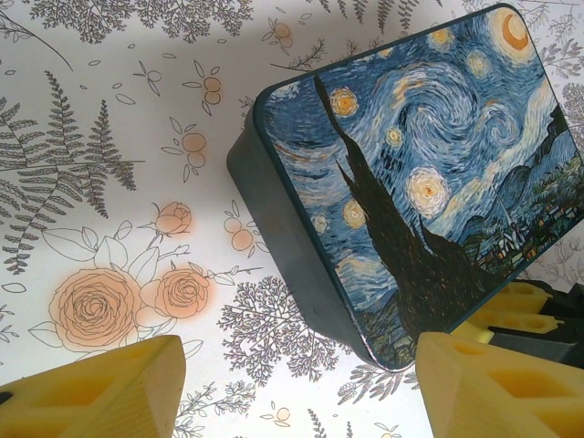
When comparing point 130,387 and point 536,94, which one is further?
point 536,94

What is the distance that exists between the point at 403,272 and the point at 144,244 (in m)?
0.130

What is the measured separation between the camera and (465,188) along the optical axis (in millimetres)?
168

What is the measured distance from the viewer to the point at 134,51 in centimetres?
19.3

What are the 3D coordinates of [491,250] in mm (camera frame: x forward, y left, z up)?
(170, -95, -15)

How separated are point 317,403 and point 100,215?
160 mm

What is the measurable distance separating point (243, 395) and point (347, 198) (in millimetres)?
127

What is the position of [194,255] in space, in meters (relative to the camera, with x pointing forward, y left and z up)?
(0.194, 0.055, -0.019)

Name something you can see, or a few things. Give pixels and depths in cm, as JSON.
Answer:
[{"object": "box", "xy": [429, 174], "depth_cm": 16.1}]

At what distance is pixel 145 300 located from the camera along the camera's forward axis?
0.182 m

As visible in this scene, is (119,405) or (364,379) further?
(364,379)

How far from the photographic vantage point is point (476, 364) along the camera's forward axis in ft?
0.235

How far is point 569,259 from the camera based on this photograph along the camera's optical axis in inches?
11.90

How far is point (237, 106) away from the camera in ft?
0.693

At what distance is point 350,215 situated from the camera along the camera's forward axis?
0.475ft

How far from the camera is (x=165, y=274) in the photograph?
18.7cm

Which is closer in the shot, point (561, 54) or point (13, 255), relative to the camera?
point (13, 255)

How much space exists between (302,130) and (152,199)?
96mm
